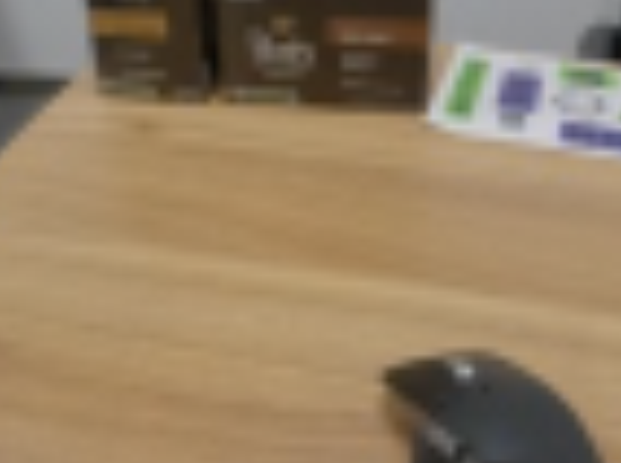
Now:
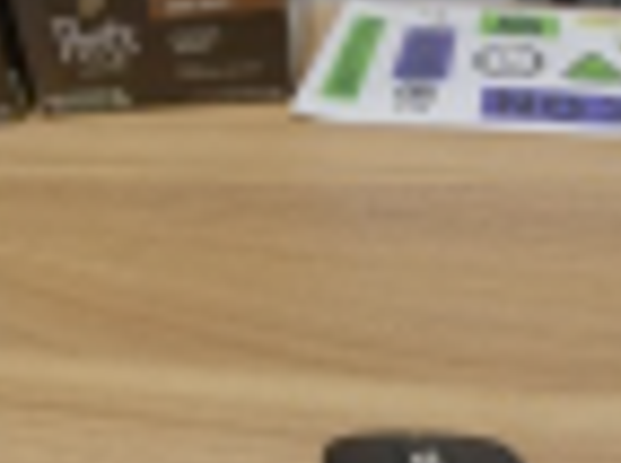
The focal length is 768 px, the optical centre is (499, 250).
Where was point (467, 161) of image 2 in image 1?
[547, 170]
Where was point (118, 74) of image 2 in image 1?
[295, 78]
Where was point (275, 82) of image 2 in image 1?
[412, 101]
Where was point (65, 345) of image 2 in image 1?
[268, 256]
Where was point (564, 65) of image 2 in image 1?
[619, 110]
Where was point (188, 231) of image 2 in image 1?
[353, 194]
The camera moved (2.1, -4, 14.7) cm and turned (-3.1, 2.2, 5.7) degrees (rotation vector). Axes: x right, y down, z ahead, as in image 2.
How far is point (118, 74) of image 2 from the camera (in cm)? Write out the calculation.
Match in image 1: (295, 78)
Lens distortion: too large to triangulate
Depth by eye ≈ 35.2 cm
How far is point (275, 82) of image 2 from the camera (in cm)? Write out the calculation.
Match in image 1: (412, 101)
Lens distortion: too large to triangulate
Depth by eye ≈ 36.9 cm
